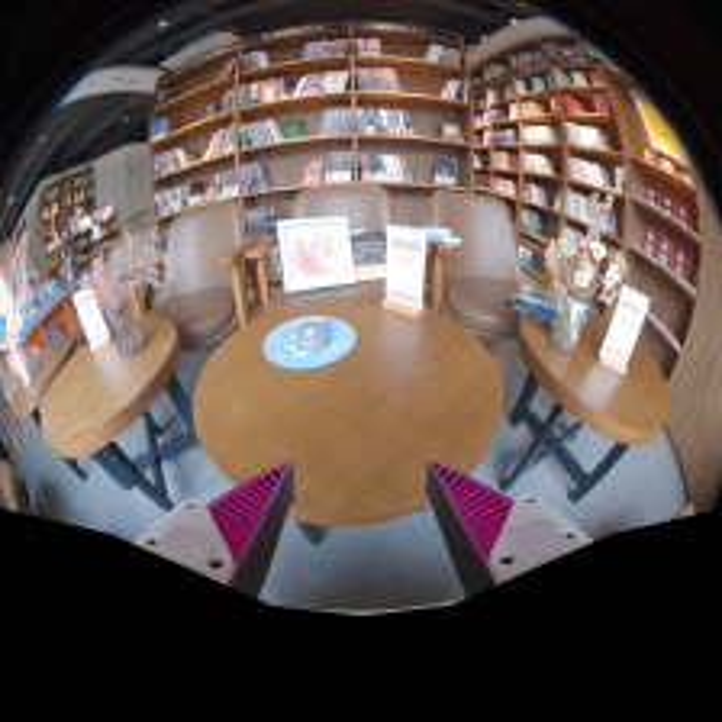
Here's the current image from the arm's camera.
Relative to the camera, is the point at [327, 340] nearer than the point at [543, 207]?
(A) Yes
(B) No
Answer: A
Which is more close to camera, the point at [407, 294] or the point at [372, 356]?
(A) the point at [372, 356]
(B) the point at [407, 294]
Answer: A
Please compute the straight-line distance between the point at [407, 294] and the point at [543, 207].
(A) 712.3 cm
(B) 424.3 cm
(C) 1195.8 cm
(D) 252.8 cm
Answer: D
Could you estimate how far the point at [262, 398] is from the camera?
(A) 24.4 cm
(B) 46.3 cm
Answer: B
